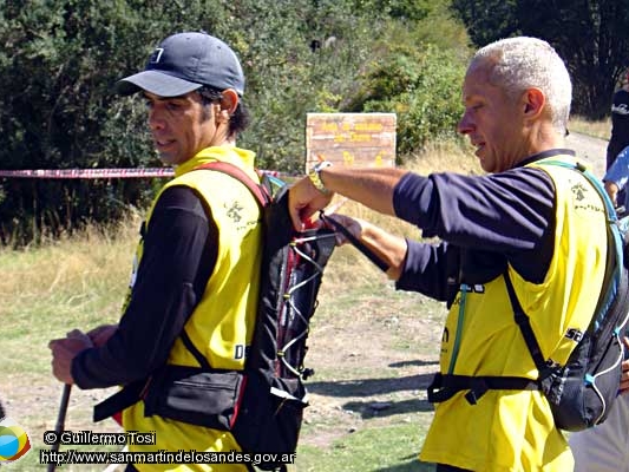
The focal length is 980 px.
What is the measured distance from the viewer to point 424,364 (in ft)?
26.6

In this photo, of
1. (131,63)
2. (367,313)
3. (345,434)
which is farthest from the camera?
(131,63)

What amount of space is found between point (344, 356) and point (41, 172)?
6.21 metres

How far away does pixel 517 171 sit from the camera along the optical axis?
2434 mm

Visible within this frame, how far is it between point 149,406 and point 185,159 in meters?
0.74

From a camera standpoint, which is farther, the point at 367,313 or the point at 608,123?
the point at 608,123

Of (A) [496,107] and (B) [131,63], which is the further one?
(B) [131,63]

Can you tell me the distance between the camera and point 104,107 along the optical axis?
13.2 m

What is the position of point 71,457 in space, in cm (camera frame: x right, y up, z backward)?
(-87, -79, -352)

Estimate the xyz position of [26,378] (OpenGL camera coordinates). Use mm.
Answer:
(-2251, -1112, -7679)

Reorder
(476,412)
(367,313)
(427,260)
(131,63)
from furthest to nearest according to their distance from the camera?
1. (131,63)
2. (367,313)
3. (427,260)
4. (476,412)

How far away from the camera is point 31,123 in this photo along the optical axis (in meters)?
13.5

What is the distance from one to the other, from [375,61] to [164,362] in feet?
67.2

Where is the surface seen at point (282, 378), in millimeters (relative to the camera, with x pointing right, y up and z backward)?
(-90, -403, -2771)

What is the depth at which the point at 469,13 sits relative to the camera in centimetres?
4300

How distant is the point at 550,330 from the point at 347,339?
6.50m

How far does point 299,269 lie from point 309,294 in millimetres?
96

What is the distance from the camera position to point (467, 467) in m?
2.52

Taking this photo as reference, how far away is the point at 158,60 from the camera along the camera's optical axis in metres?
2.90

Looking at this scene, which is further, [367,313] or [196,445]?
[367,313]

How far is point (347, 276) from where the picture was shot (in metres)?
10.7

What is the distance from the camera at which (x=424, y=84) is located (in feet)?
69.9

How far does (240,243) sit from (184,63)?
576 millimetres
